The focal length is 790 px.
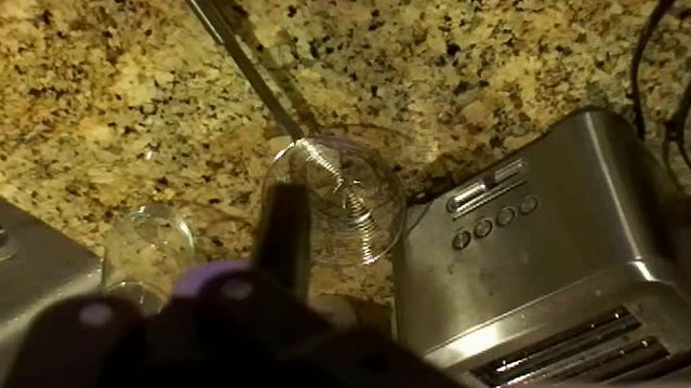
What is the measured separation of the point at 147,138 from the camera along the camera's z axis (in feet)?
2.480

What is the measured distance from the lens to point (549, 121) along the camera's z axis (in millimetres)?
739

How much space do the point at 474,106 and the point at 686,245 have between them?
22.1cm

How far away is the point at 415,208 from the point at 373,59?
0.172 m

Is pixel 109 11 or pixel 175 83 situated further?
pixel 175 83

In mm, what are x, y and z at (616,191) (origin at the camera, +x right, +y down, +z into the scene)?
(226, -2, 650)

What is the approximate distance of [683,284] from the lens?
60.8 cm

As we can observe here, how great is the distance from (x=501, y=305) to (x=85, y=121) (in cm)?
41.0

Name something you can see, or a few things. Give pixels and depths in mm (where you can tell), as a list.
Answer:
- long-handled wire utensil (212,17)
- toaster (527,264): 660 mm

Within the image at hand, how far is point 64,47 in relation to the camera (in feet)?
2.240

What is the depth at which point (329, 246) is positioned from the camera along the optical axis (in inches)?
33.88

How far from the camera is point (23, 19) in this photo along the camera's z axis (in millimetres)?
664

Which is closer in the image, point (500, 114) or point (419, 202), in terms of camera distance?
point (500, 114)

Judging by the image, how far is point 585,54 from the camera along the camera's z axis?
0.685 meters

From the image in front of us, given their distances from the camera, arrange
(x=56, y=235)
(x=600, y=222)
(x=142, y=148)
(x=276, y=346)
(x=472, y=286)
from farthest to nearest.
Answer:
1. (x=56, y=235)
2. (x=142, y=148)
3. (x=472, y=286)
4. (x=600, y=222)
5. (x=276, y=346)

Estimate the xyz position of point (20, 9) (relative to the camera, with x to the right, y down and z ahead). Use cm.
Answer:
(-26.6, -15.2, 65.5)

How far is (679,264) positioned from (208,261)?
19.24 inches

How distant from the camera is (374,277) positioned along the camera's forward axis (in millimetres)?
904
